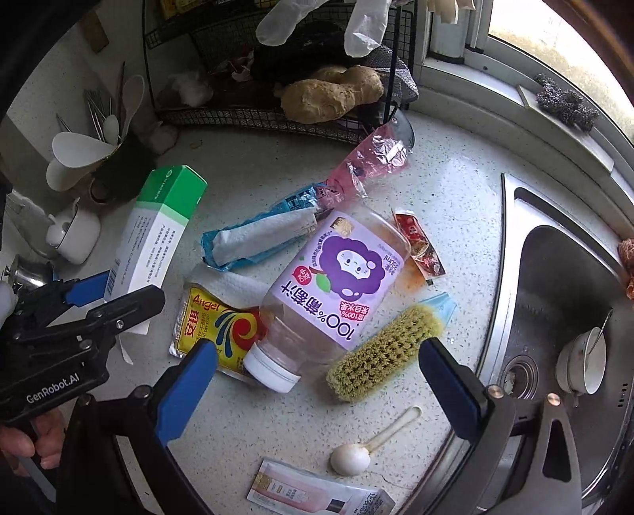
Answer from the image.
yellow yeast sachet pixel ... (218,329)
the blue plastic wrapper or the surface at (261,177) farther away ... The surface at (261,177)
